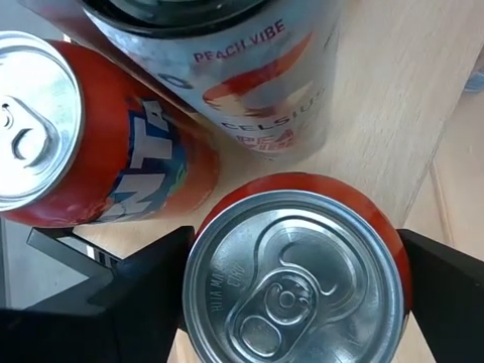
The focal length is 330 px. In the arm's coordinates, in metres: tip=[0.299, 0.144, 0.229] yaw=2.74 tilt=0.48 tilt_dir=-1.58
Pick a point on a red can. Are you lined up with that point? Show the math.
Red can: pixel (294, 271)
Where the gripper would land: (295, 241)
Offset right in the image: about 0.003 m
Offset up in the image: about -0.005 m
Image right, in the arm's axes = (cos(yaw), sin(yaw)) = (cos(2.74), sin(2.74)) = (-0.920, 0.391)
Image up, in the arm's axes = (-sin(yaw), cos(yaw)) = (-0.391, -0.920)
Move = offset right * image right + offset up * image up = 0.003 * (-0.920, 0.391) + (-0.005) * (-0.391, -0.920) = (-0.001, 0.006) m
Goal = tip + move = (0.299, 0.144) + (-0.001, 0.006) = (0.298, 0.150) m
Distance to move = sqrt((-0.001)^2 + 0.006^2) = 0.006 m
Lined up (within 0.02 m)? 0.006 < 0.02, so yes
